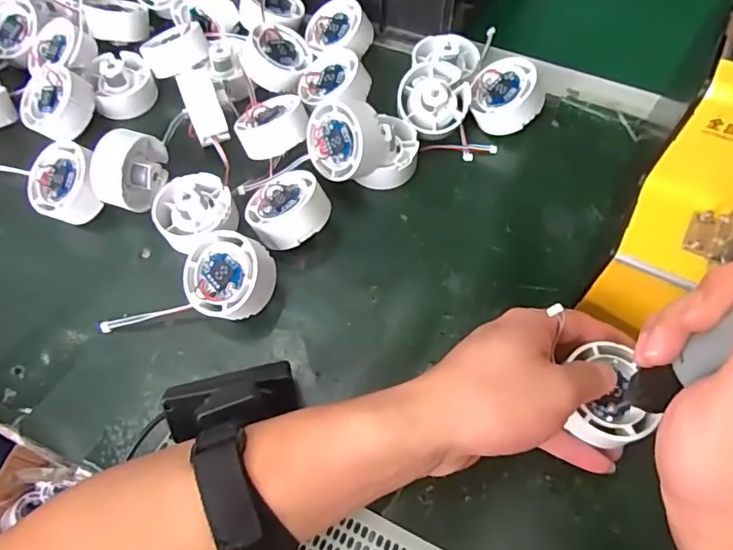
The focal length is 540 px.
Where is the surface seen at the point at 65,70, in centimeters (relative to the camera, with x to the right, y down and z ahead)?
(-23.4, -15.9, 41.6)

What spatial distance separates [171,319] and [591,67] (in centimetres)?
66.3

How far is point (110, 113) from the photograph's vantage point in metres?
0.434

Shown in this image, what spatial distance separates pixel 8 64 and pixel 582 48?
2.207ft

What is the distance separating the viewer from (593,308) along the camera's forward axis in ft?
1.067

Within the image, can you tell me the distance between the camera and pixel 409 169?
41.1 centimetres

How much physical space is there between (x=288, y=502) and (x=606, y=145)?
352mm

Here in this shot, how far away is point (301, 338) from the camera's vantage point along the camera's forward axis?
34.9 centimetres

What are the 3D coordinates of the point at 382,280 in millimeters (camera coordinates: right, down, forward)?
(11, 4, 368)

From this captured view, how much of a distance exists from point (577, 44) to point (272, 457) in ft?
2.324

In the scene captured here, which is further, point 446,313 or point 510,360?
point 446,313

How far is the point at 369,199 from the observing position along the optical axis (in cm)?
40.2

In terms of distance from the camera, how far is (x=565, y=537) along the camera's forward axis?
28.8 cm

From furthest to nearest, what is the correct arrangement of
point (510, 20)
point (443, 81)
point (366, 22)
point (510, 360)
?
1. point (510, 20)
2. point (366, 22)
3. point (443, 81)
4. point (510, 360)

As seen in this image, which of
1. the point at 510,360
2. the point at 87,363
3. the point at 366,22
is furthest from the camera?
the point at 366,22

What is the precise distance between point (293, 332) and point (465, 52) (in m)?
0.276

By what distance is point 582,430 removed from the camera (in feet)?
0.983

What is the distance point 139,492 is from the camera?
9.75 inches

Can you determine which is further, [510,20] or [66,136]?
[510,20]

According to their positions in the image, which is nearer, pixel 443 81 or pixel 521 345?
pixel 521 345

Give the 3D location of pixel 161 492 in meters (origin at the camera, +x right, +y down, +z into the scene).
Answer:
(-0.096, 0.101, 0.246)

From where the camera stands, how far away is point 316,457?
0.236 m

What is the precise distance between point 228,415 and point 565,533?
19.1 centimetres
